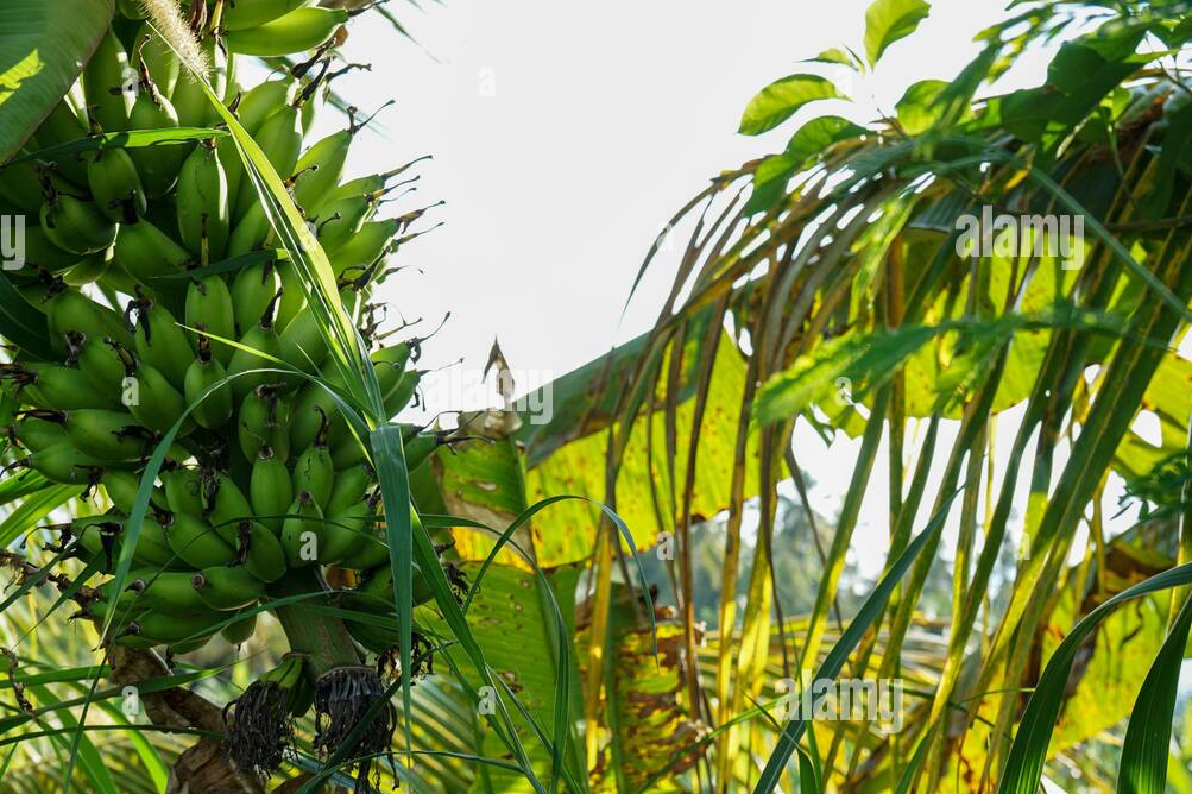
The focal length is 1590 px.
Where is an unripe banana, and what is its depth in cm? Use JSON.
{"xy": [287, 33], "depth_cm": 153.7}
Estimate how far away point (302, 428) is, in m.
1.386
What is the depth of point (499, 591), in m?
2.248
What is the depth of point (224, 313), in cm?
135.4
